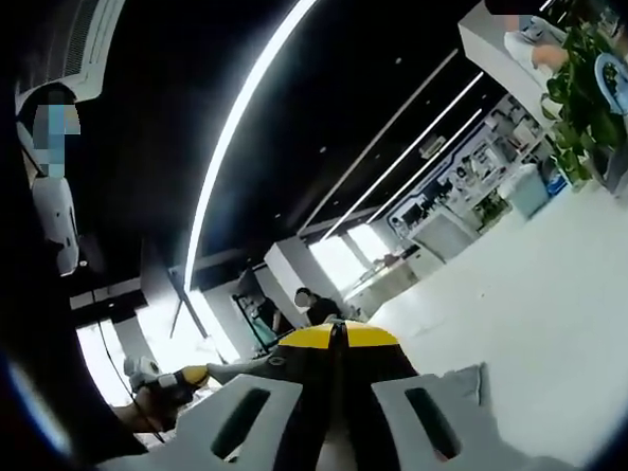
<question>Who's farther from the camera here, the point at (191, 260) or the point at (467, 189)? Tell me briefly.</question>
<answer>I'd go with the point at (191, 260).</answer>
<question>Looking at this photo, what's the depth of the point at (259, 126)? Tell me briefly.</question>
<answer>The point at (259, 126) sits about 2.28 m away.</answer>
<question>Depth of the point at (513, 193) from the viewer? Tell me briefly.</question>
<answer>Approximately 0.51 m.</answer>
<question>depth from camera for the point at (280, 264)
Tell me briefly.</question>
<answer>Looks like 4.85 m.</answer>
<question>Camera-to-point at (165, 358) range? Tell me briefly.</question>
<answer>3.16 m.</answer>
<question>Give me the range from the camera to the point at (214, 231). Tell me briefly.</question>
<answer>Somewhere near 3.39 m.</answer>
